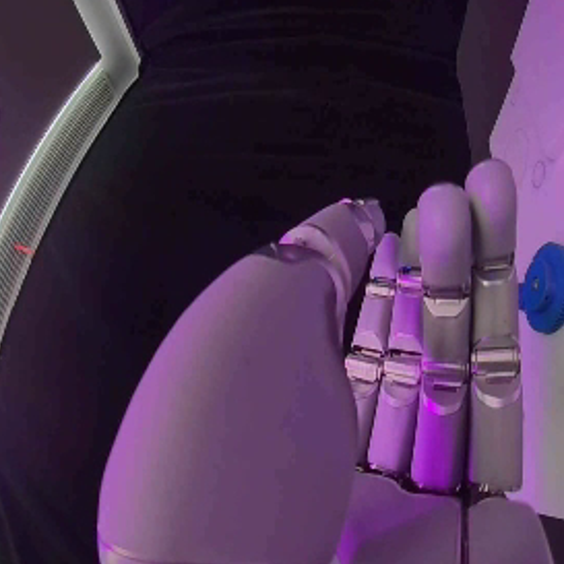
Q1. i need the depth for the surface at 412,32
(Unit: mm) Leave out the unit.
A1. 854

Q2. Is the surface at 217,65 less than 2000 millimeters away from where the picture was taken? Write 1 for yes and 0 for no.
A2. 1

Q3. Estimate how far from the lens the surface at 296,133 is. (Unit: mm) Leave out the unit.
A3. 878

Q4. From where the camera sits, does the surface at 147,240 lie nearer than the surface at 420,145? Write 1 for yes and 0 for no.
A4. 0

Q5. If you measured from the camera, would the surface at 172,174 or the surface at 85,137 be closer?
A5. surface at 172,174

